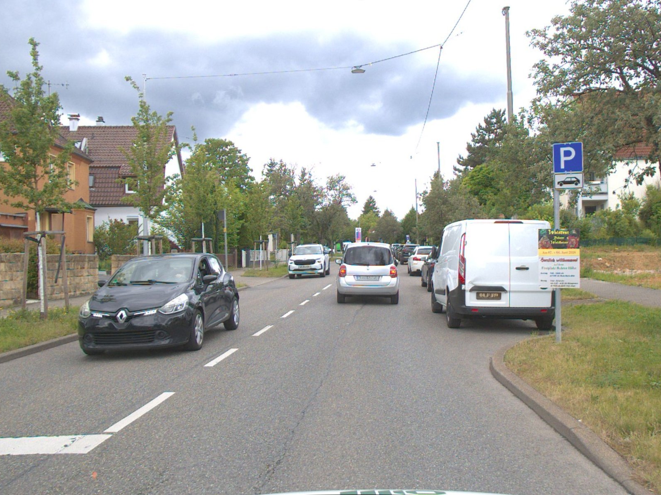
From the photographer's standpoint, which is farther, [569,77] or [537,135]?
[537,135]

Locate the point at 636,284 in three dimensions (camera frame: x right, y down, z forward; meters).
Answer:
(9.85, 1.15, 21.12)

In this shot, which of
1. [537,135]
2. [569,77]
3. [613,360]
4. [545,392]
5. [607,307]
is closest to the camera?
[545,392]

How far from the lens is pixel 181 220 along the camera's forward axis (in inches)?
1575

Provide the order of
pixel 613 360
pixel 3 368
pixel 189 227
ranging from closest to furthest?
1. pixel 613 360
2. pixel 3 368
3. pixel 189 227

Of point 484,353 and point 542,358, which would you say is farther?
point 484,353

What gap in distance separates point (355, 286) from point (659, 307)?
277 inches

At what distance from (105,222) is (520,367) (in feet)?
141

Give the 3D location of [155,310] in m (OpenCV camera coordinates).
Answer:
(-2.49, 0.86, 9.63)

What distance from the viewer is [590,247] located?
1592 inches

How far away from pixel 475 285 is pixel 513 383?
15.2ft

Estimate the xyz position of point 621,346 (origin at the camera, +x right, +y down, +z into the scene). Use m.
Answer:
(4.05, 1.31, 9.12)

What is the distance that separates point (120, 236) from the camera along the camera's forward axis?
39.5 m

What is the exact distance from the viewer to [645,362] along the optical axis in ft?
25.3

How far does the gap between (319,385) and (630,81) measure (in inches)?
294

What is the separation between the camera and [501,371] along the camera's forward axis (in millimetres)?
7777

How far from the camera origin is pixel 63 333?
12.2 meters

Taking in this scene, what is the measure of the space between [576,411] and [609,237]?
38.0 meters

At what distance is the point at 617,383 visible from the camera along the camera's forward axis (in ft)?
21.9

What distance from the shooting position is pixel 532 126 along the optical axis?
18.1 meters

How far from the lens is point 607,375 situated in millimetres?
7057

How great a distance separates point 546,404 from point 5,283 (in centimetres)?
1546

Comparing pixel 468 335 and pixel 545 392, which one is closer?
pixel 545 392
